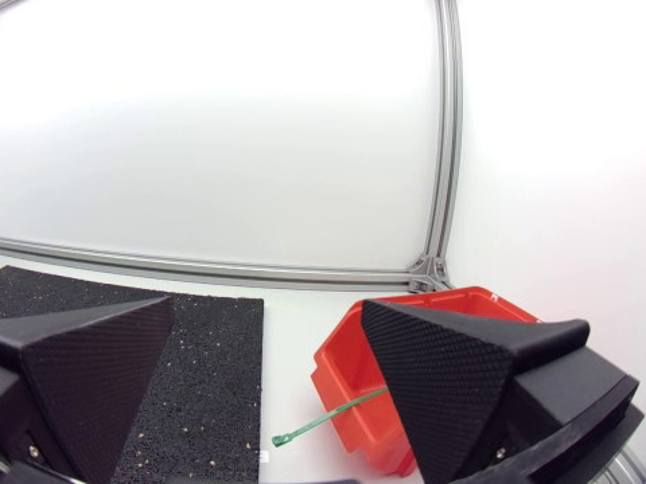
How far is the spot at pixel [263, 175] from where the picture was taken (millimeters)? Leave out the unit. 589
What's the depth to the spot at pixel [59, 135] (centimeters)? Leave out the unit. 47
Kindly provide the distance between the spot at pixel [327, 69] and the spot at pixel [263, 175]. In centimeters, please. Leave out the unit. 26
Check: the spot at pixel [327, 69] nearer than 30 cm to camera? no
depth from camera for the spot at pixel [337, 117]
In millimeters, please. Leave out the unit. 580
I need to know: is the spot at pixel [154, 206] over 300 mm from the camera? yes
